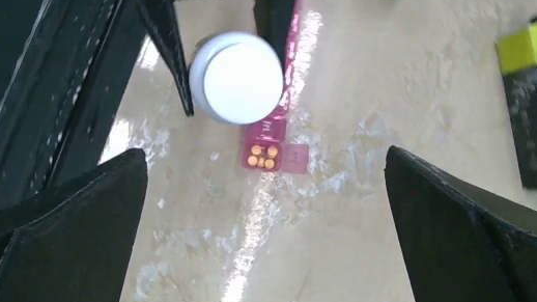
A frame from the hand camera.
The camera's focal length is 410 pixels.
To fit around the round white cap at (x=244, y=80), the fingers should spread 4 cm.
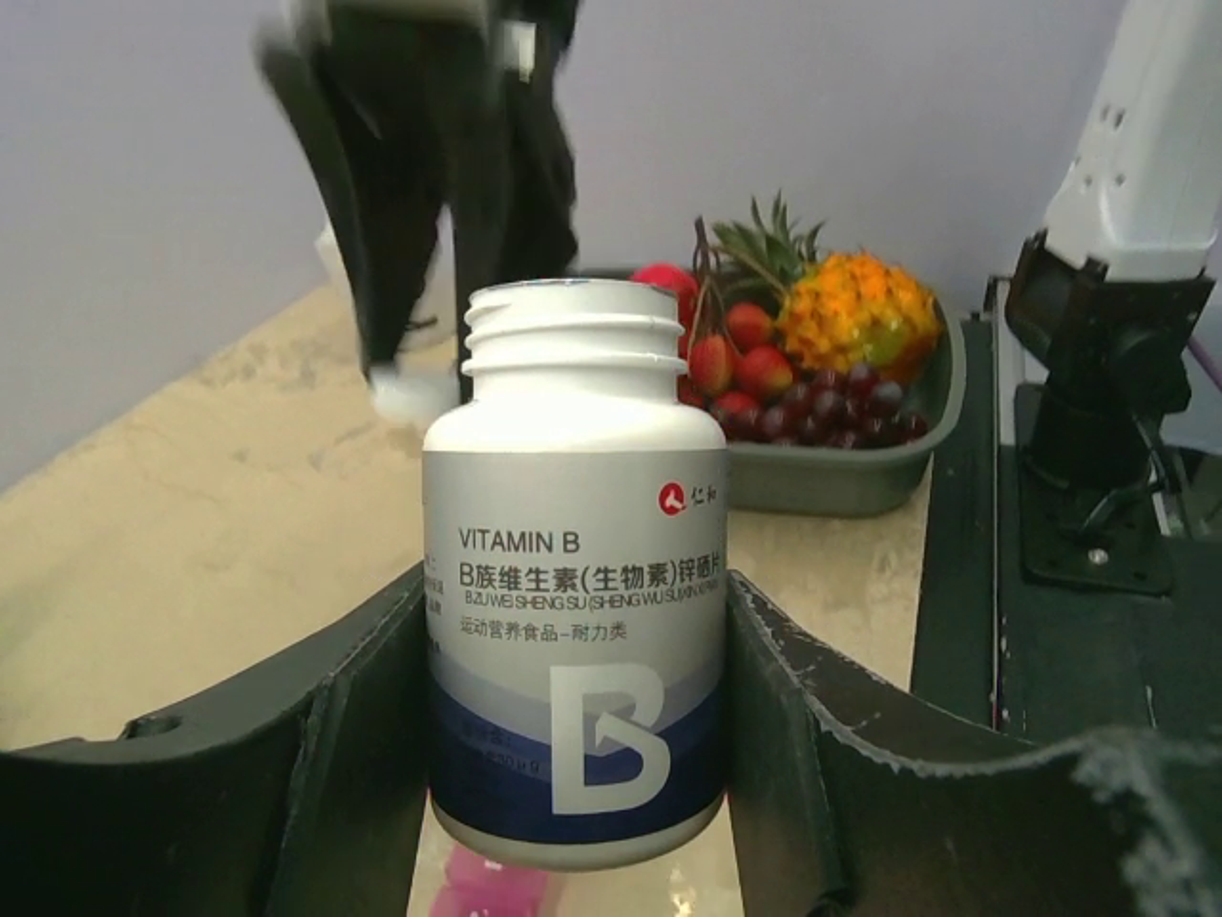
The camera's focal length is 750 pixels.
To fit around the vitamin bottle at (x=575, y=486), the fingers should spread 5 cm.
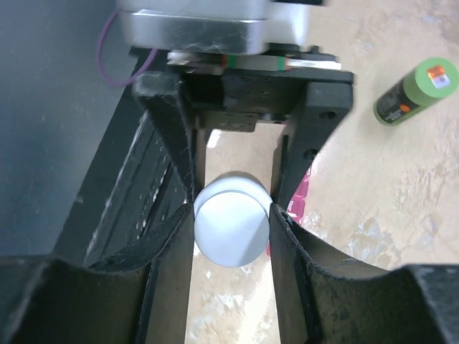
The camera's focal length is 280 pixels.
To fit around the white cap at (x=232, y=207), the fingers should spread 3 cm.
